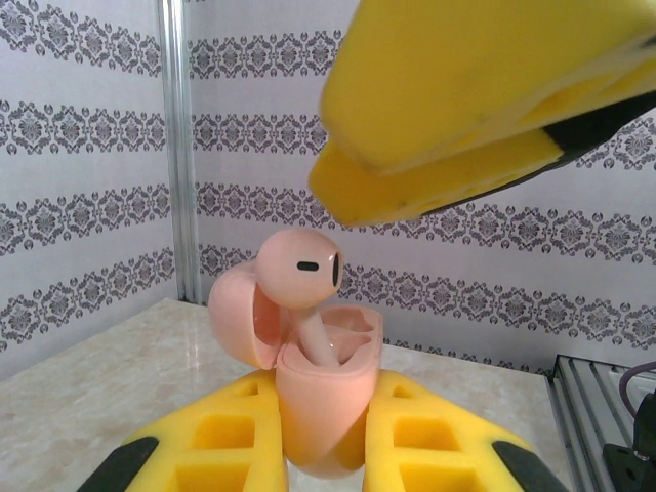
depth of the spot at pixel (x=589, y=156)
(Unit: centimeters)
About 57.3 centimeters.
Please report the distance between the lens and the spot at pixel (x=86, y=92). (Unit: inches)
About 24.9 inches.
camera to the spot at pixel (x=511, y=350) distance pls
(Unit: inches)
About 26.7 inches.
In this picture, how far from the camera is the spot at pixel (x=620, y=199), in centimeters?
About 57.2 centimeters.
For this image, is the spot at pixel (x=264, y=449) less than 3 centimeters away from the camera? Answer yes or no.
No.
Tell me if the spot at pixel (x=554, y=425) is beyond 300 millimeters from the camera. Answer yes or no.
Yes.
